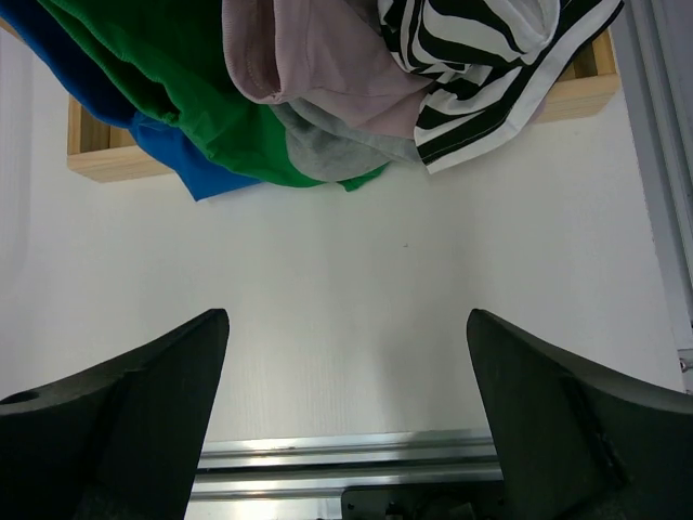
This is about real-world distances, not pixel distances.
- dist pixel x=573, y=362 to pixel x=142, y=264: 19.2 inches
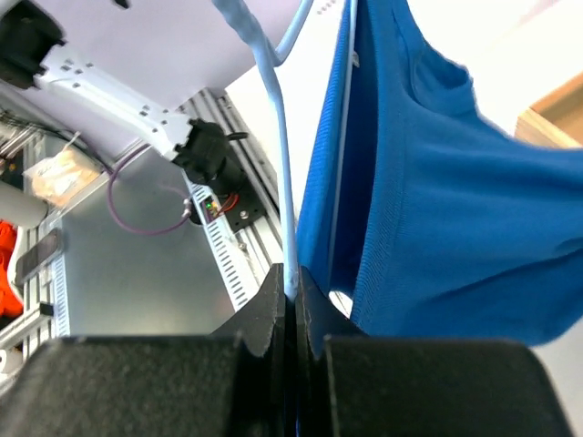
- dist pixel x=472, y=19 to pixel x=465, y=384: 28.8 inches
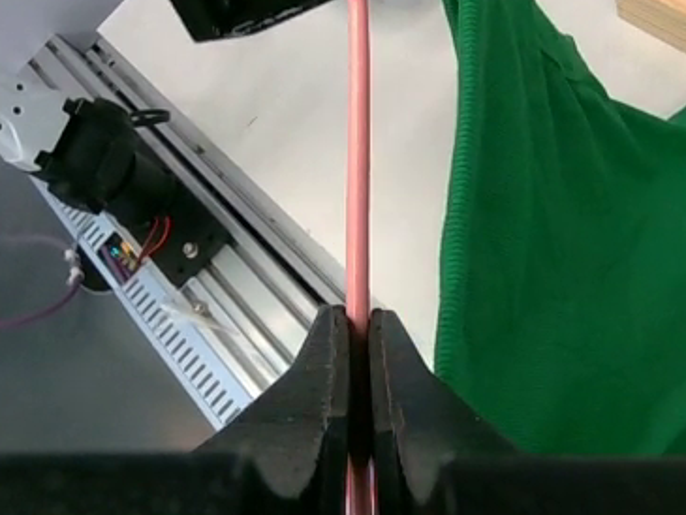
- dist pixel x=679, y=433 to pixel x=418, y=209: 10.4 inches
